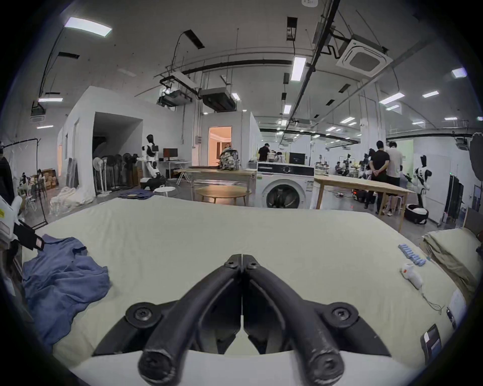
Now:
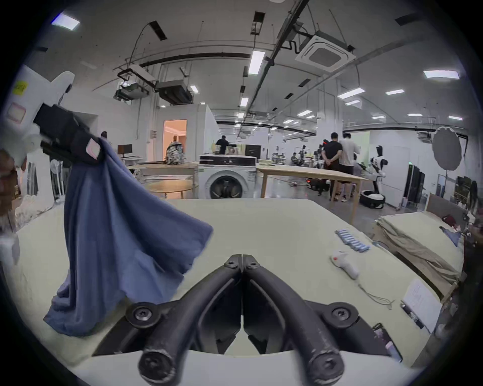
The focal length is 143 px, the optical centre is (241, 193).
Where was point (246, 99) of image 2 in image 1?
[289, 107]
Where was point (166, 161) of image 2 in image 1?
[220, 167]
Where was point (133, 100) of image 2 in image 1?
[177, 106]
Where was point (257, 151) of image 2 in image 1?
[301, 159]
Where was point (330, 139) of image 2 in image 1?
[376, 149]
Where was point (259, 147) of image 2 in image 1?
[303, 155]
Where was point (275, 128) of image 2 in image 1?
[318, 136]
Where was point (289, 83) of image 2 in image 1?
[329, 89]
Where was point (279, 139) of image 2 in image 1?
[322, 147]
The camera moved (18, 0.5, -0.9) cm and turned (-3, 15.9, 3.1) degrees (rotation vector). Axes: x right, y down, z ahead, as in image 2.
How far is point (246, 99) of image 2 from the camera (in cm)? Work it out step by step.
Same point in image 1: (289, 107)
Lens distortion: too large to triangulate
Depth ≈ 593.6 cm
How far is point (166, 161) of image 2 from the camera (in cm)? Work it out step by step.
Same point in image 1: (220, 167)
Lens distortion: too large to triangulate
Depth ≈ 160.5 cm
